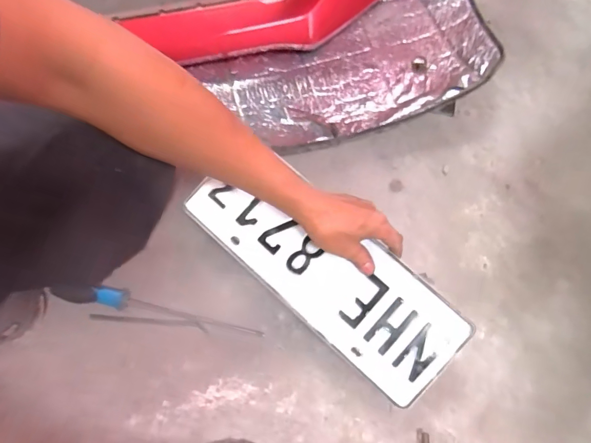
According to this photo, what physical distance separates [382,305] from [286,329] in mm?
143

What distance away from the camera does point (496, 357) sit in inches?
22.04

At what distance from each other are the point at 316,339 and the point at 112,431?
29.9cm

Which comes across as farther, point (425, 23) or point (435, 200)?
point (425, 23)

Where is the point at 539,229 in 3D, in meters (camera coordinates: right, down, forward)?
(0.378, 0.013, 0.624)

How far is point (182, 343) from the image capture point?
561 millimetres

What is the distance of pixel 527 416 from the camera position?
1.761 ft

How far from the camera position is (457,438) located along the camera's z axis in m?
0.53

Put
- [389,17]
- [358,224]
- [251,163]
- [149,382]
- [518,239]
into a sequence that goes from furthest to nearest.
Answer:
[389,17] → [518,239] → [149,382] → [358,224] → [251,163]

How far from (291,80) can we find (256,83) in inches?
2.35

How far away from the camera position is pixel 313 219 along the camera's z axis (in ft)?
1.40

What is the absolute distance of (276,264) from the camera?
52.5 centimetres

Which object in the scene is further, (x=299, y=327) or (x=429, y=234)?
(x=429, y=234)

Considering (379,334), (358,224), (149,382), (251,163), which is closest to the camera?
(251,163)

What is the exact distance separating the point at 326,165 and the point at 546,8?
52.7cm

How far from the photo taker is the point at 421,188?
0.64 m

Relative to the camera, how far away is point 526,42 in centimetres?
71.9

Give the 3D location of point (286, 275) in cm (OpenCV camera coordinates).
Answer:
(-1.2, 6.9, 52.3)

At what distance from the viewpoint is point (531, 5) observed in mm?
745

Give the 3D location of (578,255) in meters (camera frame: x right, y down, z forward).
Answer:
(0.427, 0.051, 0.608)

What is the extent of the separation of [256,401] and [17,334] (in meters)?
0.34

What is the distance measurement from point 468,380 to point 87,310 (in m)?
0.54

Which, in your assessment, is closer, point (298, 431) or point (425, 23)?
point (298, 431)
